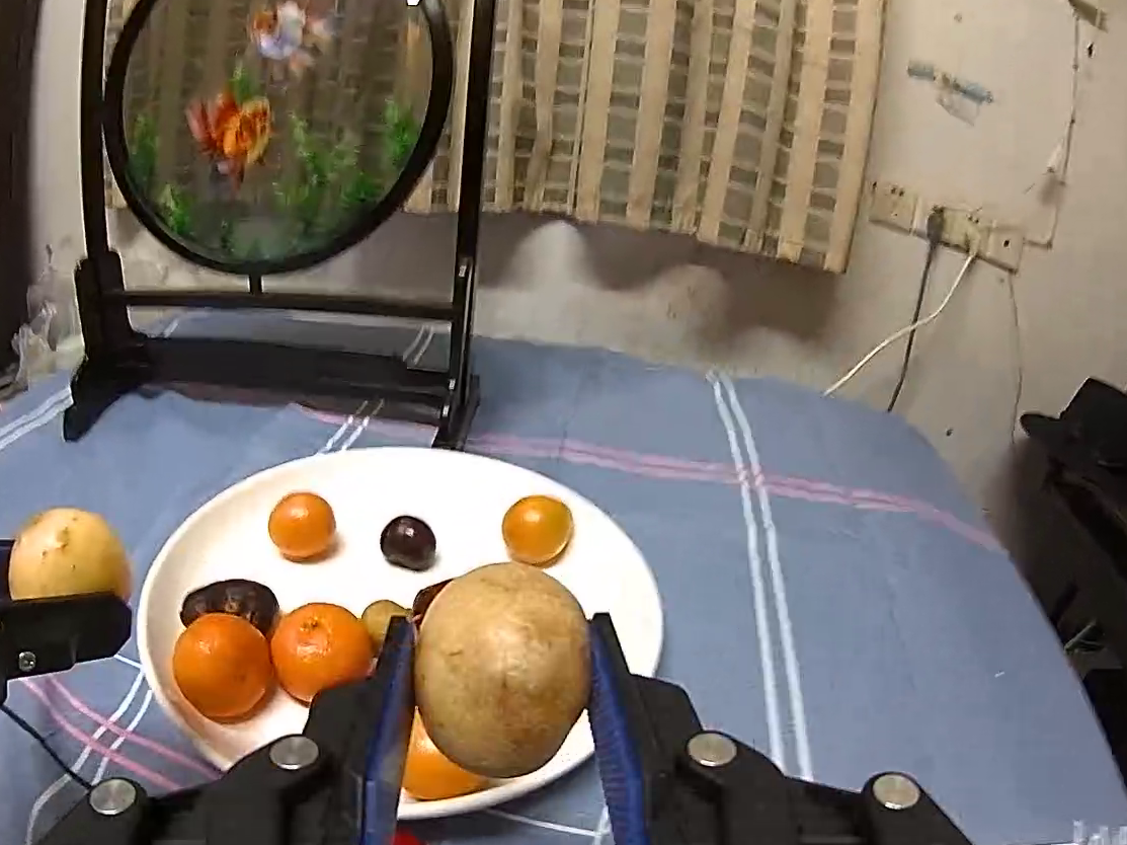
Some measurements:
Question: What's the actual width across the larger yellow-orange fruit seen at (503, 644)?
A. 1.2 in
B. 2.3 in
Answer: A.

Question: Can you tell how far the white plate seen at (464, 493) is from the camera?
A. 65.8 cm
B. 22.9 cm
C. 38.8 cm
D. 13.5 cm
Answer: C.

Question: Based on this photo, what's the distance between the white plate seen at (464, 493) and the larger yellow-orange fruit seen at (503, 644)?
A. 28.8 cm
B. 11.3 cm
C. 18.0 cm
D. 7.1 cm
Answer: A.

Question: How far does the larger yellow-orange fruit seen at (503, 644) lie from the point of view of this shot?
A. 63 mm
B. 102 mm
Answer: B.

